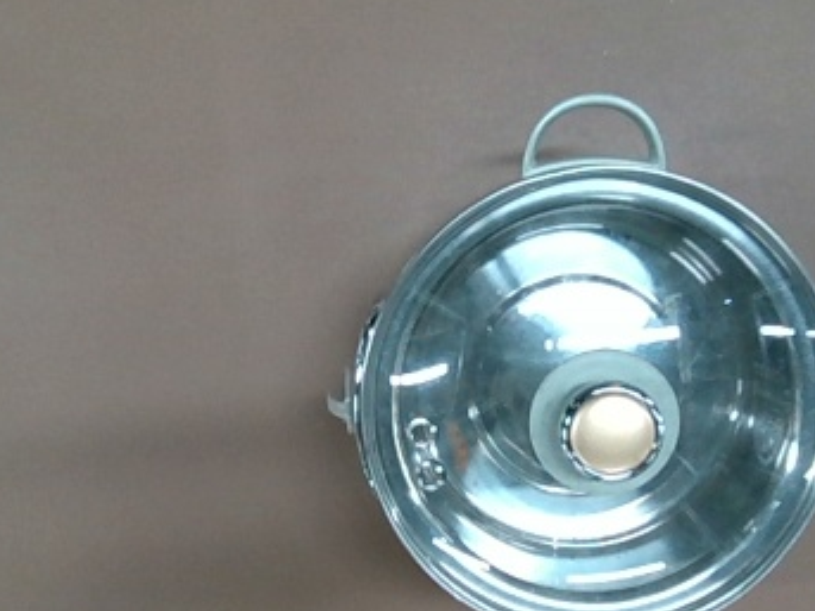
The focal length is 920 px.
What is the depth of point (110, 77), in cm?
57.3
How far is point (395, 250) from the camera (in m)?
0.582
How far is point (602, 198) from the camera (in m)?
0.460
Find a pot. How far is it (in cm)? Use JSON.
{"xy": [590, 405], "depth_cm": 41.2}
